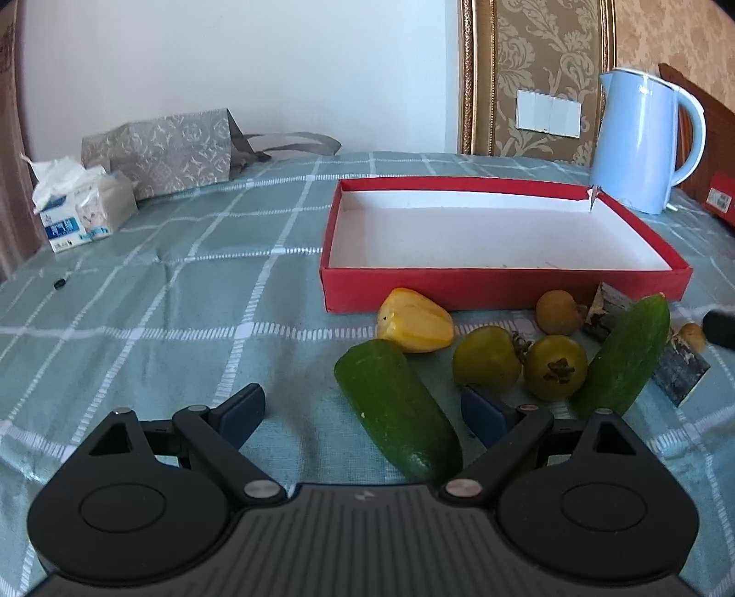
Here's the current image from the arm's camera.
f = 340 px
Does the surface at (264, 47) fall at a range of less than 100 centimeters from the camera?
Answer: Yes
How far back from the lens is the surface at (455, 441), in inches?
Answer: Close to 5.0 inches.
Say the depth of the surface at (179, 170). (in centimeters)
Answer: Around 44.6 centimeters.
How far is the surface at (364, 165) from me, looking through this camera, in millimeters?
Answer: It's about 513 millimeters away.
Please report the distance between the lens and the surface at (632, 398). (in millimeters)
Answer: I'd estimate 128 millimeters.
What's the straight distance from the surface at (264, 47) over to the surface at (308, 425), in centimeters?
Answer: Just about 78.9 centimeters.
